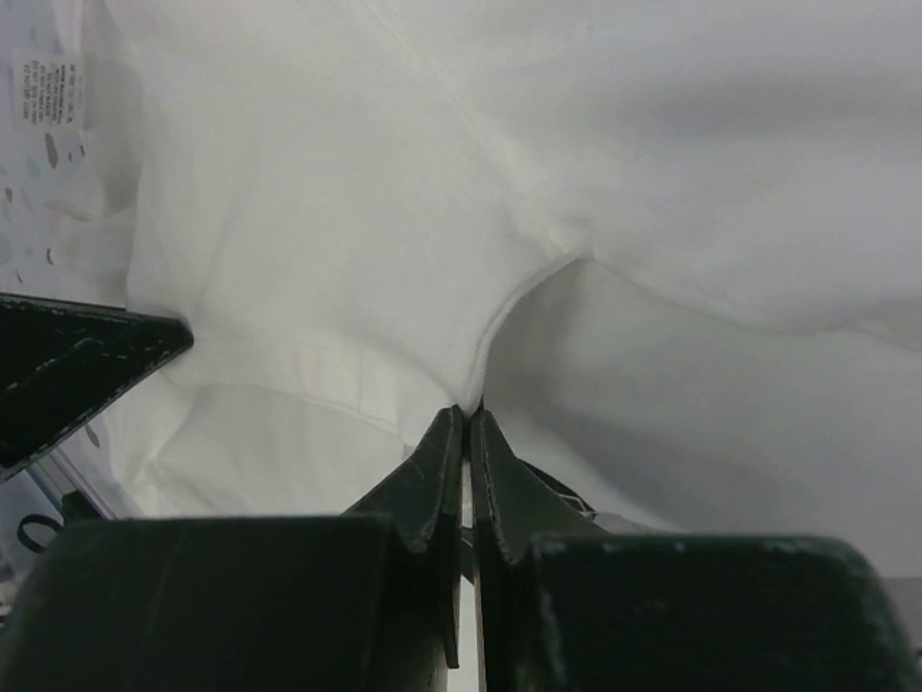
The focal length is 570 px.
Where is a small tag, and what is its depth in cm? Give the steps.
Pixel: (46, 78)
Opposite edges: (48, 54), (48, 129)
Span in the image = 129 - 54 = 75 px
True span ~ 2.6 cm
Depth = focal length * true span / span in the image = 570 * 2.6 / 75 = 19.8 cm
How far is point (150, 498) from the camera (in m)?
0.325
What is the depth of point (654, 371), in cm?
13.9
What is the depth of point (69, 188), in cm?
28.1
